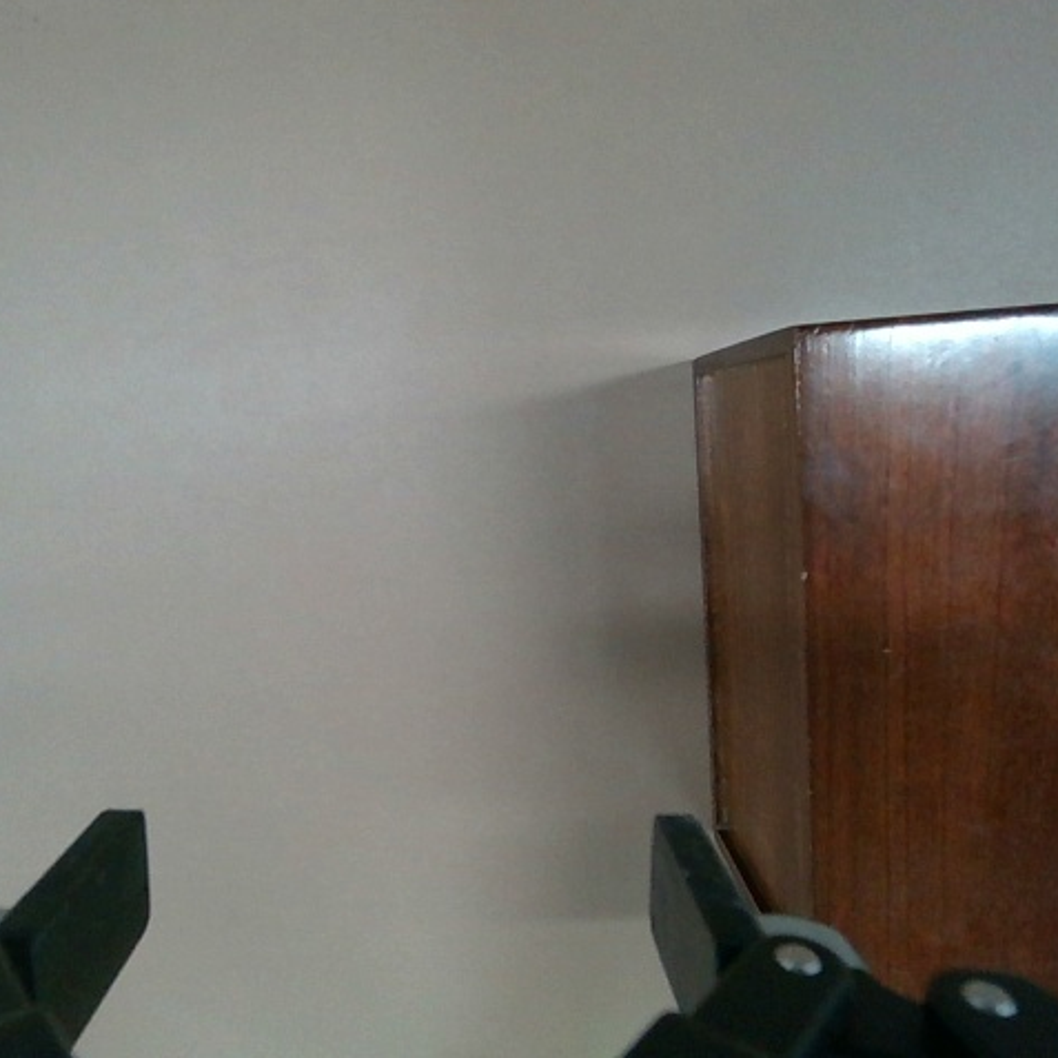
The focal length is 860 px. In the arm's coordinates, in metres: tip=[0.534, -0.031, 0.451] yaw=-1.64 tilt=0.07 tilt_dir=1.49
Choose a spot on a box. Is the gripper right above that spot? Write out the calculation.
Box: at (957, 659)
Where the gripper would land: (482, 565)
Offset right in the image ≈ 0.227 m
Offset up in the image ≈ -0.021 m
Image right, in the arm's axes = (cos(yaw), sin(yaw)) = (cos(-1.64), sin(-1.64)) = (-0.069, -0.998)
Image up, in the arm's axes = (-sin(yaw), cos(yaw)) = (0.998, -0.069)
Move = offset right * image right + offset up * image up = 0.227 * (-0.069, -0.998) + (-0.021) * (0.998, -0.069) = (-0.037, -0.225) m
New position = tip + move = (0.534, -0.031) + (-0.037, -0.225) = (0.497, -0.256) m
Length of the move = sqrt((-0.037)^2 + (-0.225)^2) = 0.228 m
Lined up (within 0.02 m)? 0.228 >= 0.02, so no
